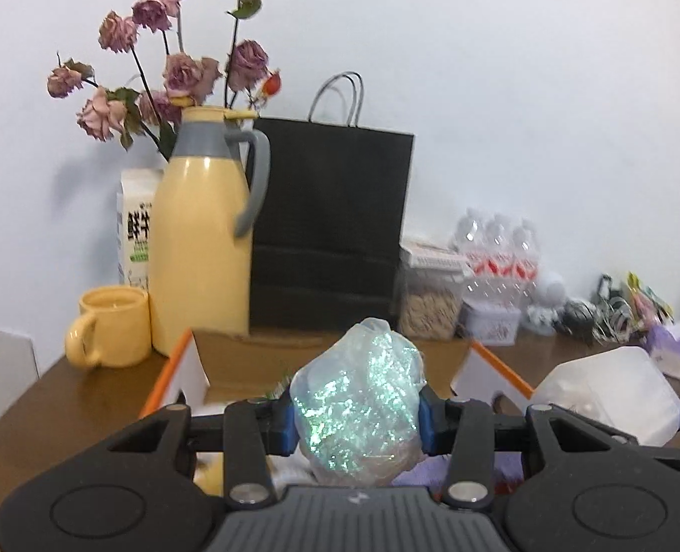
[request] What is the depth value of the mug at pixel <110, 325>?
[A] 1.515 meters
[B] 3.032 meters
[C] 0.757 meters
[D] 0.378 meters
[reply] D
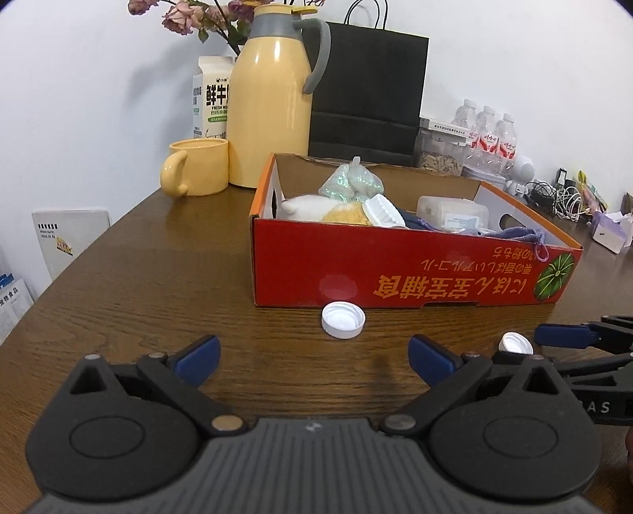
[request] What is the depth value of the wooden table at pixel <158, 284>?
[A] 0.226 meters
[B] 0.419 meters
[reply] A
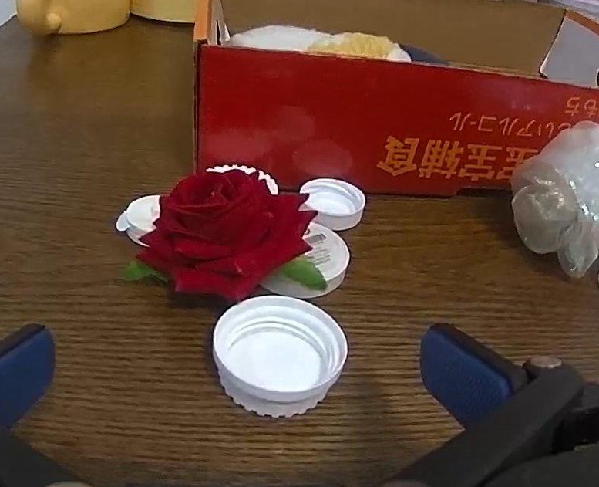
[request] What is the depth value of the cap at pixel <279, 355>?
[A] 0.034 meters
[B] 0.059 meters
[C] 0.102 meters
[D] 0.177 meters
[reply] D
